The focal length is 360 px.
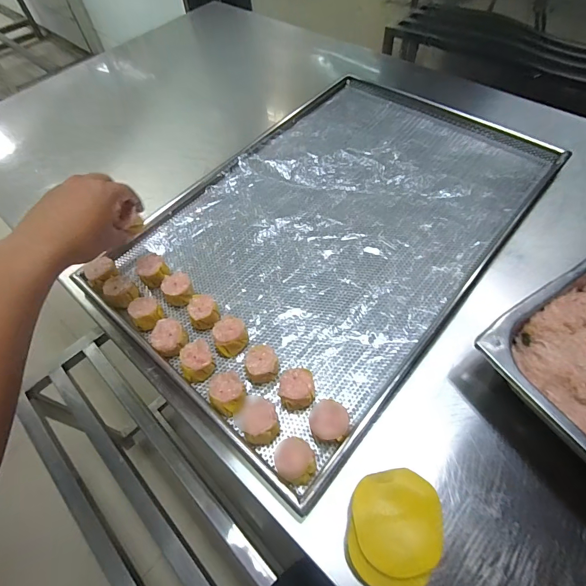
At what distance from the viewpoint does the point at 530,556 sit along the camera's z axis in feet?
1.007

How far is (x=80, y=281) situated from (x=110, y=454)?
14.56 inches

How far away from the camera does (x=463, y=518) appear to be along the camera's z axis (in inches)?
12.93

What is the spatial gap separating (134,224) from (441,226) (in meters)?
0.405

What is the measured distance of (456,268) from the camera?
458 millimetres

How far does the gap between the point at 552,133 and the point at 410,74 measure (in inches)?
22.83

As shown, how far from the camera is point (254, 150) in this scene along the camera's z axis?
60.3cm

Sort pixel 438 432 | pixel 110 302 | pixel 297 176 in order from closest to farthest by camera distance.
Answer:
pixel 438 432 → pixel 110 302 → pixel 297 176

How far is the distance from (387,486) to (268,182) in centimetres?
45.1

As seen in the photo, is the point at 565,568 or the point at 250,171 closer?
the point at 565,568

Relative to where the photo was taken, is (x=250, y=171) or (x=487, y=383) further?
(x=250, y=171)

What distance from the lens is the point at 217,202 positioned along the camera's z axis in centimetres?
56.7

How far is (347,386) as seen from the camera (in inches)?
15.62

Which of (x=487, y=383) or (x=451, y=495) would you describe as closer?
(x=451, y=495)

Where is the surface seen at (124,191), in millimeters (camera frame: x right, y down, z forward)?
(-188, -113, 406)

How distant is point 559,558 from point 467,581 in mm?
82

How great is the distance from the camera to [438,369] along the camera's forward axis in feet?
1.441

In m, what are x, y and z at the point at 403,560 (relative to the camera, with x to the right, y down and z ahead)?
(0.090, 0.218, 0.293)

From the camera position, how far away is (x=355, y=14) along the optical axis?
4.387 ft

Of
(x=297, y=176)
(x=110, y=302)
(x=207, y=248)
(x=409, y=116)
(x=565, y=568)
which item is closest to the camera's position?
(x=565, y=568)

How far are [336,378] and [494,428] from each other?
6.60 inches

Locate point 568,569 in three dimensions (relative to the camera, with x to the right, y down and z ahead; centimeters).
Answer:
(23.2, 23.3, 30.1)

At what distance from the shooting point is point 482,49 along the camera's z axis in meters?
1.308
